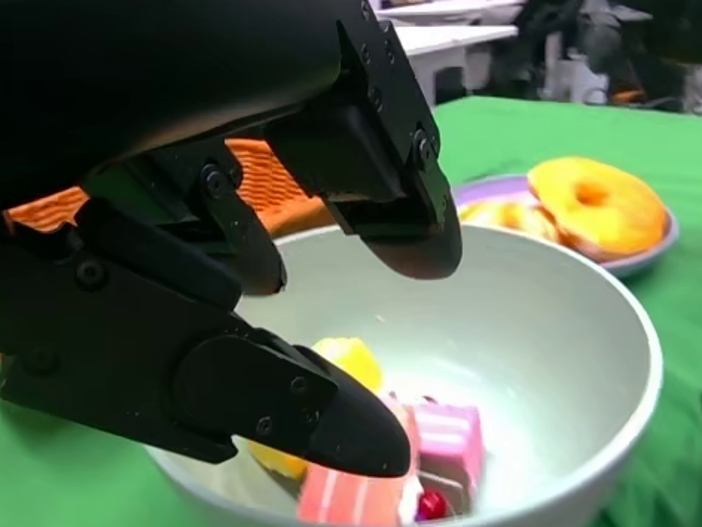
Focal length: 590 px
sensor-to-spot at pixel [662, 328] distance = 14.9 in
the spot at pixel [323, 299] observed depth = 12.7 in
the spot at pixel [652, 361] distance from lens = 7.9 in
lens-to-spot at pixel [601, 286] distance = 9.9 in
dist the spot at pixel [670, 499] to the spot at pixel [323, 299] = 7.6 in
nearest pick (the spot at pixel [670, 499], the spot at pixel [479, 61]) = the spot at pixel [670, 499]
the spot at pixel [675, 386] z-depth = 13.0 in
